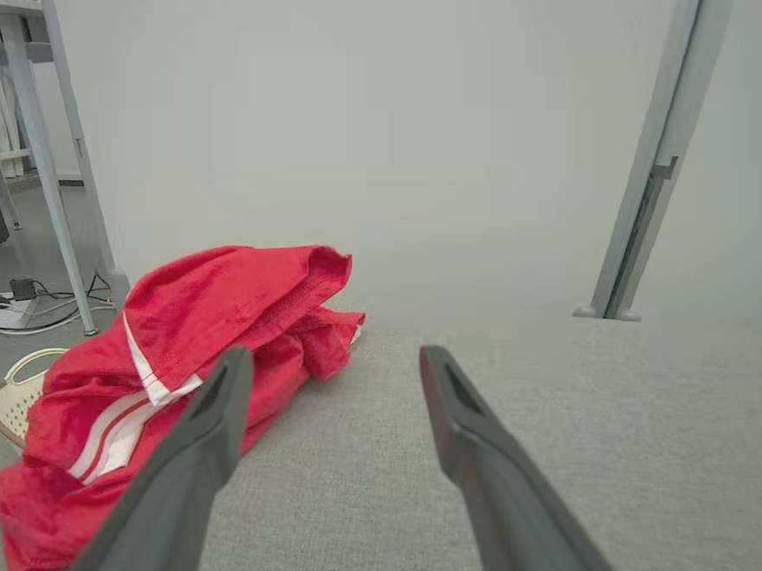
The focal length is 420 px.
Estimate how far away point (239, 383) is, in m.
0.094
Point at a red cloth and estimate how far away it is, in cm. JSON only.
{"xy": [240, 295], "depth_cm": 27.0}
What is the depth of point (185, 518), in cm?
6.8
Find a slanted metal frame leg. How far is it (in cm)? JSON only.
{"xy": [11, 211], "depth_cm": 210.6}
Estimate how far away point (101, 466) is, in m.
0.241
